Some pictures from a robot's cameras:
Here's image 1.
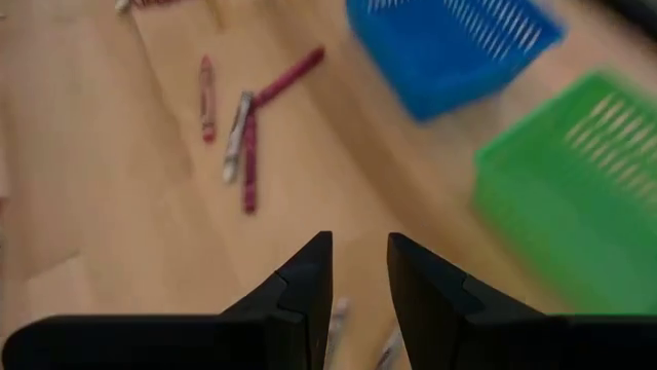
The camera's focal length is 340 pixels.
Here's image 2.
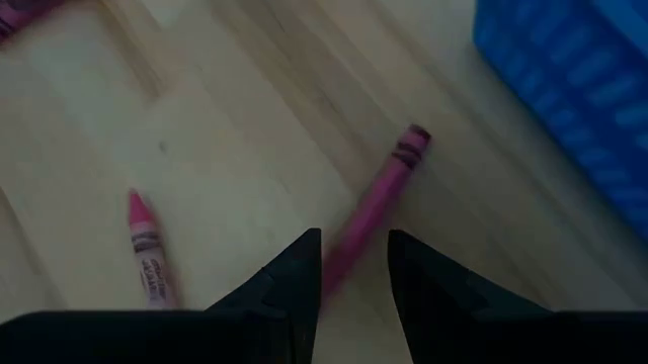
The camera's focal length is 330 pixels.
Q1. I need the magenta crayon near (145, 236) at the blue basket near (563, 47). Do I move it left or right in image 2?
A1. Right

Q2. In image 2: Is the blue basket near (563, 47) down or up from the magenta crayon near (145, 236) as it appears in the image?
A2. Up

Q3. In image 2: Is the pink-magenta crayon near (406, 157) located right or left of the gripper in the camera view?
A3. Right

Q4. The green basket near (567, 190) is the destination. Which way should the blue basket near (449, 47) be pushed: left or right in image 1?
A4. Right

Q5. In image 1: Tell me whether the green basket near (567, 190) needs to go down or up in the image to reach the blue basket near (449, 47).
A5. Up

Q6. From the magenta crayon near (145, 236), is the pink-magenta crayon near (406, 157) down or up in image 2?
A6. Up

